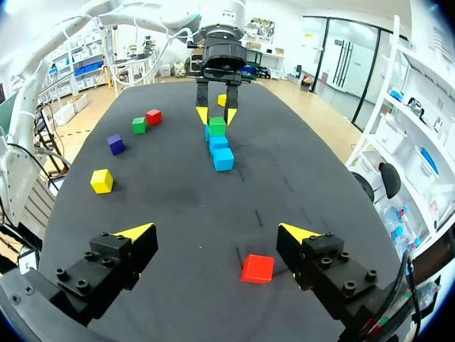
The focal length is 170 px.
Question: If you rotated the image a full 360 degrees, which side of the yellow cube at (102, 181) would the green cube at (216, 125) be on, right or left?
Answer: right

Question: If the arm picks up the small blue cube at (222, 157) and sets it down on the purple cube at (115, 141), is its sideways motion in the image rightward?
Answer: no

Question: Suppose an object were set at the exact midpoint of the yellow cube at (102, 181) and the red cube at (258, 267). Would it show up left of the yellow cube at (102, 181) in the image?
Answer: no

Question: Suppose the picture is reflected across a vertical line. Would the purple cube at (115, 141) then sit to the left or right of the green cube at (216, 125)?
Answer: right

